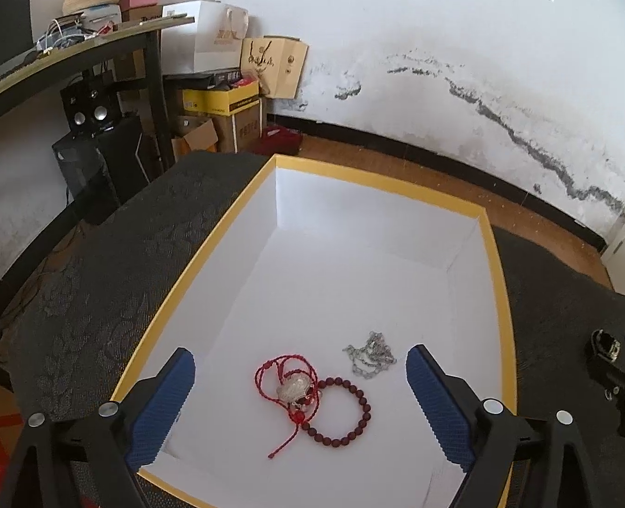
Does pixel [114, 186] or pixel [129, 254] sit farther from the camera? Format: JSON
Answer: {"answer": "pixel [114, 186]"}
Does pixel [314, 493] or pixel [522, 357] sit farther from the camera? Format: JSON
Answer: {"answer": "pixel [522, 357]"}
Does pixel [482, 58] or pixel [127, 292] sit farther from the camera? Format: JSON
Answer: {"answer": "pixel [482, 58]"}
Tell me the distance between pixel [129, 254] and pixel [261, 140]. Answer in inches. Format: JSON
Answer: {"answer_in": 47.3}
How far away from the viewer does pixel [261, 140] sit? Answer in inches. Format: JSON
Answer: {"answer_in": 54.2}
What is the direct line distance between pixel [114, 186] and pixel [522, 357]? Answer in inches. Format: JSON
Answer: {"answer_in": 45.2}
